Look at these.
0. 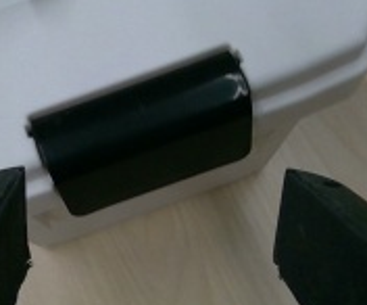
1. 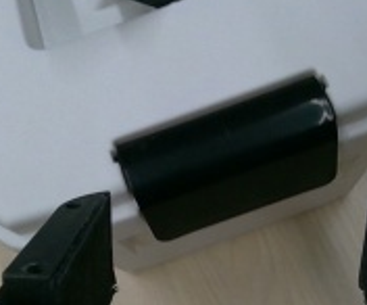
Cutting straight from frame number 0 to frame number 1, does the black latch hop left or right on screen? right
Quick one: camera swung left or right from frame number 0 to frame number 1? left
